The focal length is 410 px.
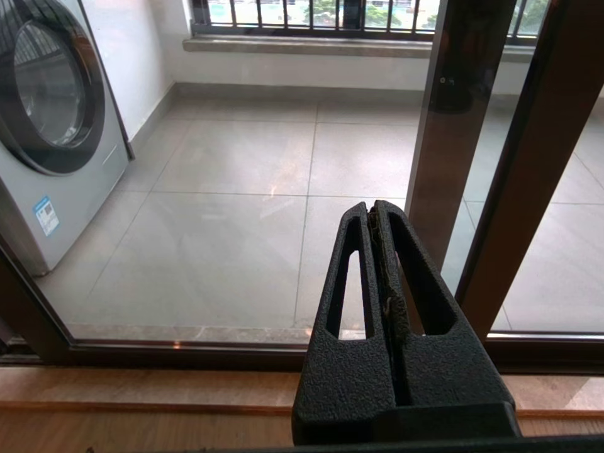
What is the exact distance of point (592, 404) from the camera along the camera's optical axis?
2.964ft

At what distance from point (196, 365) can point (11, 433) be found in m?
0.390

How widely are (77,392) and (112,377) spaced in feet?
0.238

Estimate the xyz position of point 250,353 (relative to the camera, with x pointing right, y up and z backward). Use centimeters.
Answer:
(-11.1, -28.2, -90.3)

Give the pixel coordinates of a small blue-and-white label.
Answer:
[46, 216]

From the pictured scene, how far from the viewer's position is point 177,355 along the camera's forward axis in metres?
0.938

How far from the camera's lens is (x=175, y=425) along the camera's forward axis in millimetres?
882

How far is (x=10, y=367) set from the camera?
1.007 meters

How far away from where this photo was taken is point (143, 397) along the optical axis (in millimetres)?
919

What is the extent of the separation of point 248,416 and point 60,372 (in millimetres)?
460

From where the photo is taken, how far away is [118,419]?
2.966ft

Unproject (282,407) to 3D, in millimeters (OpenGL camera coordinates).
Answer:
(-41, -390, -871)

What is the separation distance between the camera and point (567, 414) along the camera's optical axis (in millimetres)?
903

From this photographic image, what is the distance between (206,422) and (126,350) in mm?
254

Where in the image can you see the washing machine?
[29,126]

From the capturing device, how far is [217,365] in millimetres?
938
